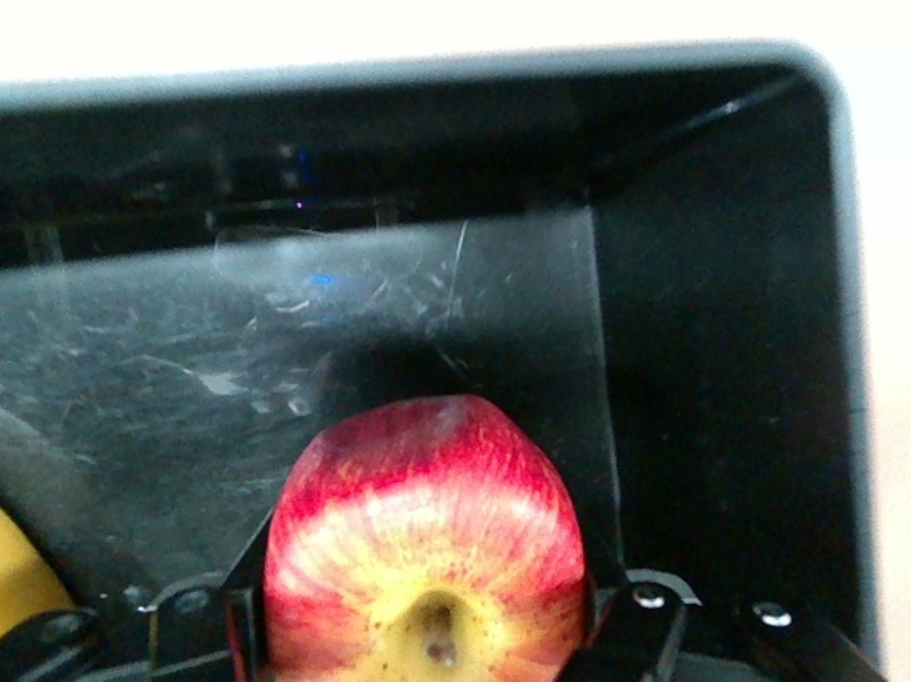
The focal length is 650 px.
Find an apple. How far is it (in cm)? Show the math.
Position in the image: (427, 549)
Endpoints: (268, 538), (582, 538)
Size in the image = 582 - 268 = 314 px
True size ≈ 6.1 cm
Distance = focal length × true size / size in the image = 650 × 6.1 / 314 = 12.6 cm
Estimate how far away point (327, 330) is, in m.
0.192
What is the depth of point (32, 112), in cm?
9.1
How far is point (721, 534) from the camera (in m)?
0.157
